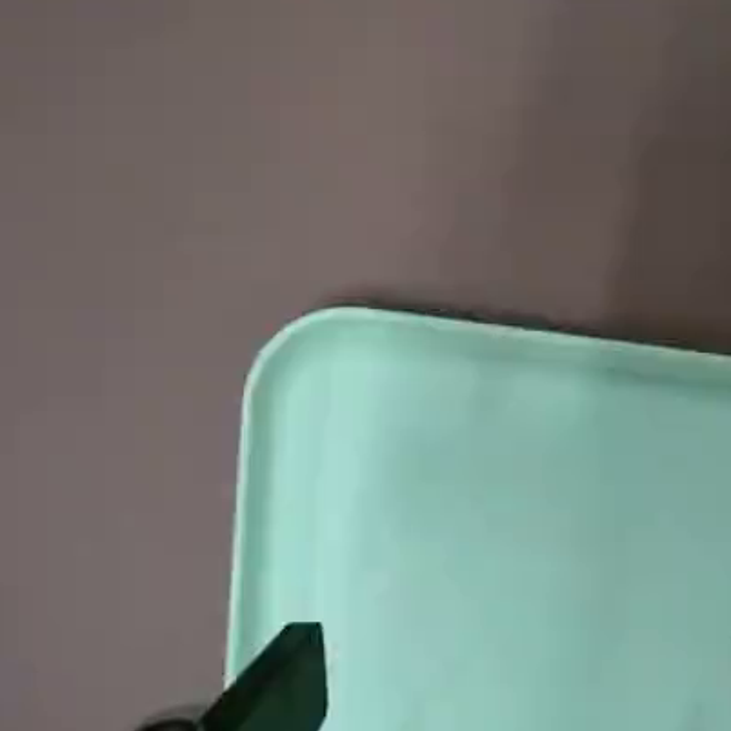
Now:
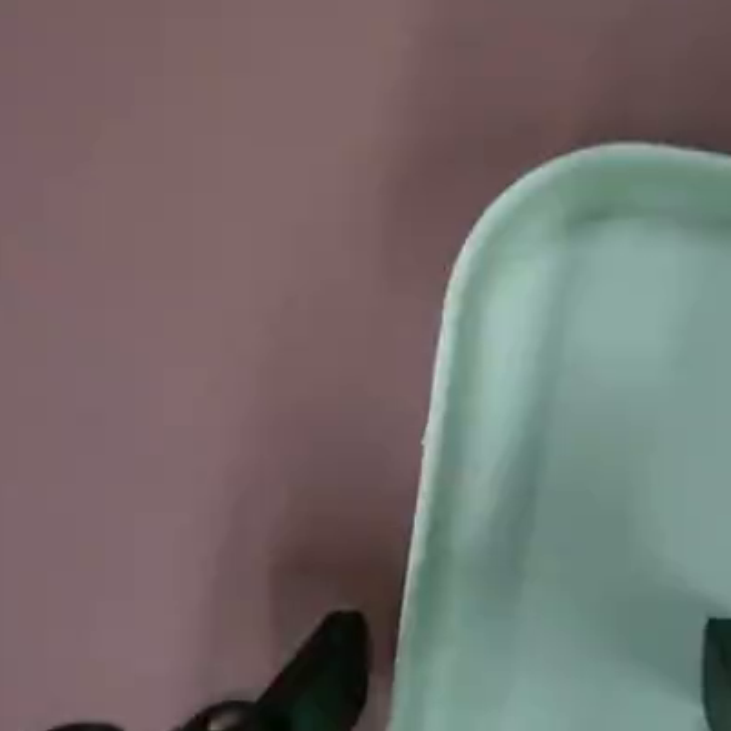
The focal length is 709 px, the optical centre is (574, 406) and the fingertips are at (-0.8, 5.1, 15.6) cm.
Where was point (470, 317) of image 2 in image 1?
[263, 406]
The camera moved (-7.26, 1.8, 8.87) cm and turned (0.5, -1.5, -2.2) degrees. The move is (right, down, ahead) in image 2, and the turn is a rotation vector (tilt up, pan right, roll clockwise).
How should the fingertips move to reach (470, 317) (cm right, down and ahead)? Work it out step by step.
Match in image 1: (263, 406)
Lens distortion: small
With the camera's turn undone = (263, 406) rotated by (-0.5, 1.5, 2.2) degrees = (285, 401)
Disparity in x = 285 - 470 = -185 px
Pixels from centre = 285 - 574 = -289 px
Depth = (focal length * move right - pixels from centre * move ahead) / disparity = (709 * (-7.26) - (-289) * 8.87) / (-185) = (-5147.34 - (-2563.43)) / (-185) = -2583.91 / (-185) = 14.0 cm
Right of the camera = (x - centre x) * depth / focal length = (470 - 574) * 14.0 / 709 = -2.1 cm
Down from the camera = (y - centre y) * depth / focal length = (317 - 406) * 14.0 / 709 = -1.8 cm
From the fingertips = (right, down, depth) - fingertips = (-2.1, -1.8, 14.0) - (-0.8, 5.1, 15.6) = (-1.3, -6.9, -1.6) cm
Between the fingers? no
